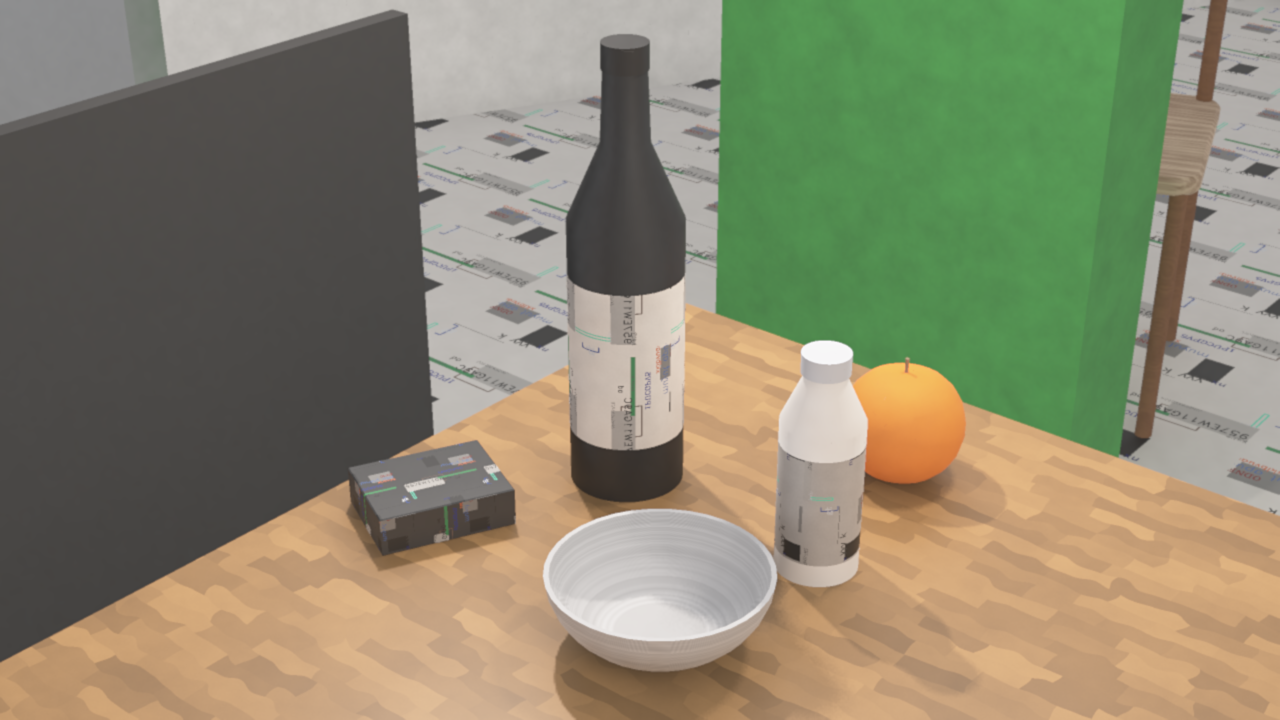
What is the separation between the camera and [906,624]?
1052 millimetres

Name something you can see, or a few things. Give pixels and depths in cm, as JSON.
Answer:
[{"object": "bottle", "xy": [626, 298], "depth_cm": 110.4}, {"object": "bowl", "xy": [660, 587], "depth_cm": 107.4}]

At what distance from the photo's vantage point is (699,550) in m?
1.076

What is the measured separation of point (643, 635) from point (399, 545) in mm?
179

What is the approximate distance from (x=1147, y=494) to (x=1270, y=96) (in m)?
3.604

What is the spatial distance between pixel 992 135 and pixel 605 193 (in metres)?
1.264

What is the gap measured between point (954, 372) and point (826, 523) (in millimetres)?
1394

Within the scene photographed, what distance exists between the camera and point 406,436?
1.720 metres

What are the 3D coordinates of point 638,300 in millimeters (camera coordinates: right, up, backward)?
(-1, 37, -1105)

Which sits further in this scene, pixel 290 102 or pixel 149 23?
pixel 149 23

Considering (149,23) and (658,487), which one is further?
(149,23)

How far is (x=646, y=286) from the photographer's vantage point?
1.103 meters

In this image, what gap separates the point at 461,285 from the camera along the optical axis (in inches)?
137.19

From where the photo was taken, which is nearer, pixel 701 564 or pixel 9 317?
pixel 701 564

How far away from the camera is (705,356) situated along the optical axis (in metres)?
1.358

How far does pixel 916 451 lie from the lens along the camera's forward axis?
115.1cm

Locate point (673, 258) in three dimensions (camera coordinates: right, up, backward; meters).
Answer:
(0.021, 0.063, -1.107)

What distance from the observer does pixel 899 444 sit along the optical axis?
1.150 m
